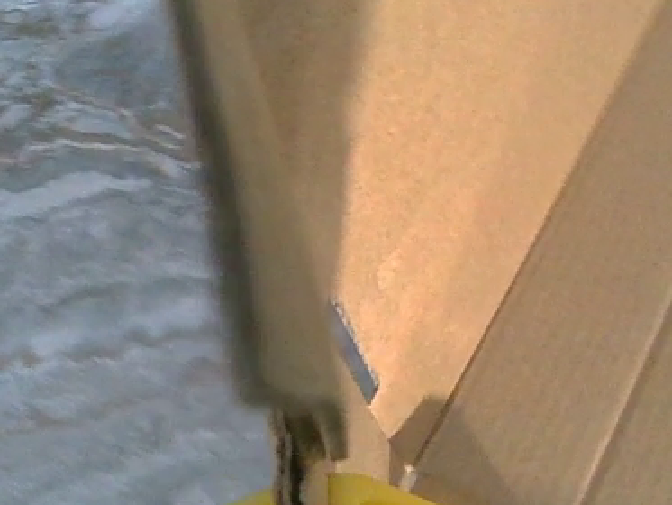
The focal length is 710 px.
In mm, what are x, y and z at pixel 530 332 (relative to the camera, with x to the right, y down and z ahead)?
(51, 21, 189)

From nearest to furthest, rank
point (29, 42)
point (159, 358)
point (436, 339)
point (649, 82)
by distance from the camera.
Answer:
1. point (436, 339)
2. point (159, 358)
3. point (649, 82)
4. point (29, 42)

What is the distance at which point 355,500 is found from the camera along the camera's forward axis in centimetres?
8.2

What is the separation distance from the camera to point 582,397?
0.182m

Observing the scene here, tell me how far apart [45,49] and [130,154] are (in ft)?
0.193

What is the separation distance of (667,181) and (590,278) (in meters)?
0.040

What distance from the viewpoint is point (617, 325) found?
0.189 meters

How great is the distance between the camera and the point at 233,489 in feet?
0.594

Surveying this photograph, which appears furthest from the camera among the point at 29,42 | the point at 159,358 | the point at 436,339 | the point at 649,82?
the point at 29,42

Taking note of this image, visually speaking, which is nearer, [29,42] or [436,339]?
[436,339]

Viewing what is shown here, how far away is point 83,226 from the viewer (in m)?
0.216

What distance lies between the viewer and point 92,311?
204 mm

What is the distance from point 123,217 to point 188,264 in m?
0.027

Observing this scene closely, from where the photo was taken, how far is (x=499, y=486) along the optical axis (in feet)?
0.567

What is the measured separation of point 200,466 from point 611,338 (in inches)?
4.45

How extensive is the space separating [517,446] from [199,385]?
0.085 m

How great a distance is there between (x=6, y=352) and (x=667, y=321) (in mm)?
183

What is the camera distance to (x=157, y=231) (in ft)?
0.703

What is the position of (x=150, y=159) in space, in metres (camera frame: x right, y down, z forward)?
(-0.060, -0.030, 0.226)

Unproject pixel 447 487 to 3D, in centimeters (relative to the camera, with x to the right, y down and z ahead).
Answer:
(2.7, 5.7, 17.3)

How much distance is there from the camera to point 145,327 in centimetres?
20.1

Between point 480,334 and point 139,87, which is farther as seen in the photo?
point 139,87

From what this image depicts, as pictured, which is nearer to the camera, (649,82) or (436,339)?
(436,339)
